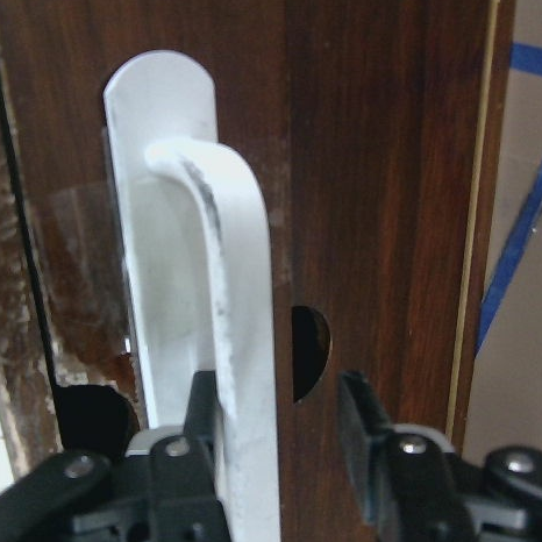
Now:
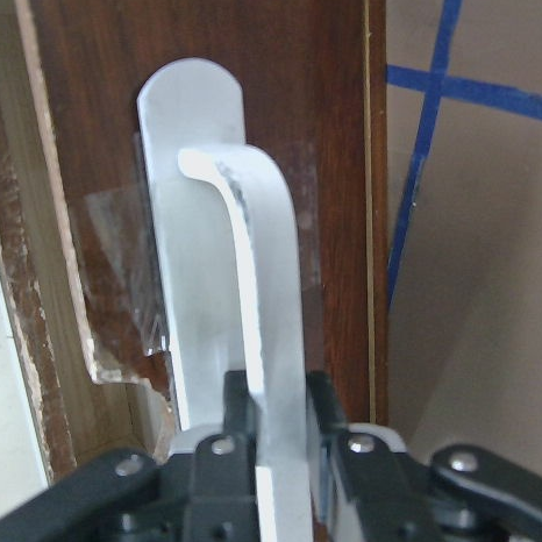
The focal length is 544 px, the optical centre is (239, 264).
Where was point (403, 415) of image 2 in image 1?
hidden
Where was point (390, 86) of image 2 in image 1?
[514, 72]
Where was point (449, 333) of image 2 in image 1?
out of view
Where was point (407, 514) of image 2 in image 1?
on the gripper
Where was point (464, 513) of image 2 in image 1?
on the gripper
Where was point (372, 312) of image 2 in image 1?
[458, 359]
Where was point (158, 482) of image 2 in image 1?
on the gripper
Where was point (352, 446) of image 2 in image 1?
on the gripper
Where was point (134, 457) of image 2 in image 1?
on the gripper
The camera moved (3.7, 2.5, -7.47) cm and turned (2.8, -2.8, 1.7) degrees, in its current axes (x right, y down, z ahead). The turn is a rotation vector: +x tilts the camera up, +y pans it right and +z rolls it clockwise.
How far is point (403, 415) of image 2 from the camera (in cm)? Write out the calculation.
Match in image 1: hidden, so can't triangulate
Depth by eye ≈ 34.2 cm
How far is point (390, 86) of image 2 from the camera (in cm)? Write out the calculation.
Match in image 1: (514, 72)
Lens distortion: small
Corrected for the turn = (514, 72) rotated by (-2.8, 2.8, -1.7) degrees = (538, 88)
Parallax in x = 538 − 390 = 148 px
Pixels from centre = 538 − 239 = 299 px
Depth = (focal length × move right − pixels from centre × move ahead) / parallax = (544 × 3.7 − 299 × (-7.47)) / 148 = (2012.8 − (-2233.53)) / 148 = 4246.33 / 148 = 28.7 cm
